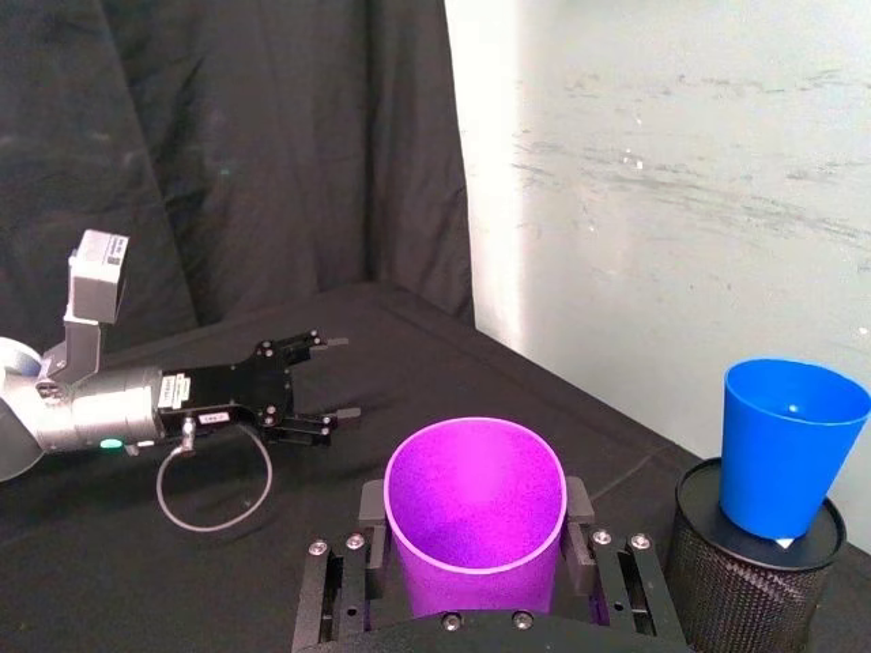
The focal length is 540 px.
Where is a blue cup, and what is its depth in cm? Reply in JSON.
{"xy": [787, 475], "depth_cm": 25.9}
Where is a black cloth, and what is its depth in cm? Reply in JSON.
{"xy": [101, 577], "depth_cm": 40.9}
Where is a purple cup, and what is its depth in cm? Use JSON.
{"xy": [472, 483], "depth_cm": 17.5}
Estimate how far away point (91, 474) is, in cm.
52.2
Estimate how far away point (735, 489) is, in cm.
28.5
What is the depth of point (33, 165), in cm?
64.4
